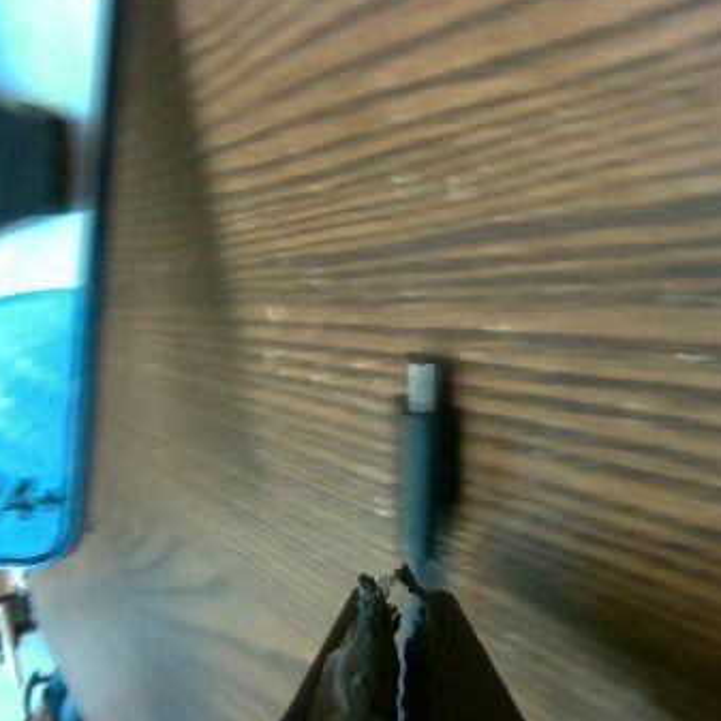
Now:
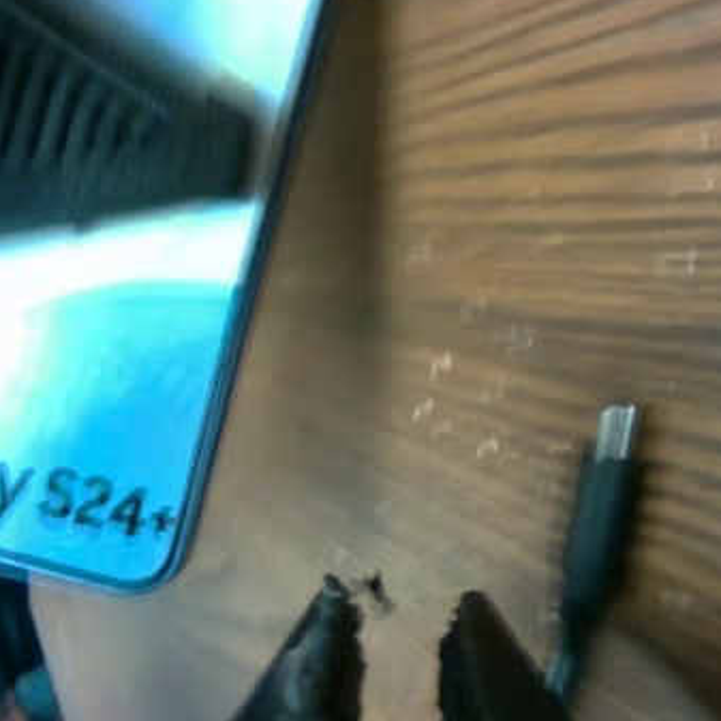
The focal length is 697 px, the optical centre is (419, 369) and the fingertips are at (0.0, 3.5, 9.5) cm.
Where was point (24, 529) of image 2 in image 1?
out of view
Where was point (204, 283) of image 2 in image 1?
[52, 288]
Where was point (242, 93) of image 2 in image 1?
[50, 110]
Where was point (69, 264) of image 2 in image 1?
out of view
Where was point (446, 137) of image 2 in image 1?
[235, 111]
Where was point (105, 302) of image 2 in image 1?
out of view
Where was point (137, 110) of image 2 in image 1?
out of view
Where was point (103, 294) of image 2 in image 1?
out of view
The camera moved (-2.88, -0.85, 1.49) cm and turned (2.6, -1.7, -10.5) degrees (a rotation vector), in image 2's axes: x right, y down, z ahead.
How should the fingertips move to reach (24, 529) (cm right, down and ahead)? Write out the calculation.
Same point in image 1: out of view, so can't triangulate
Depth by eye ≈ 12.2 cm
Right of the camera = (x - centre x) · depth / focal length = (24 - 419) · 12.2 / 697 = -6.9 cm
Down from the camera = (y - centre y) · depth / focal length = (529 - 369) · 12.2 / 697 = 2.8 cm
Offset = (right, down, depth) - fingertips = (-6.9, 2.8, 12.2) - (0.0, 3.5, 9.5) = (-6.9, -0.7, 2.7) cm
Is that point where the fingertips would close? no
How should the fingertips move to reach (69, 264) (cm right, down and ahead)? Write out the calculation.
Same point in image 1: out of view, so can't triangulate
Depth by eye ≈ 12.5 cm
Right of the camera = (x - centre x) · depth / focal length = (69 - 419) · 12.5 / 697 = -6.3 cm
Down from the camera = (y - centre y) · depth / focal length = (264 - 369) · 12.5 / 697 = -1.9 cm
Offset = (right, down, depth) - fingertips = (-6.3, -1.9, 12.5) - (0.0, 3.5, 9.5) = (-6.3, -5.4, 3.0) cm
Is that point where the fingertips would close? no
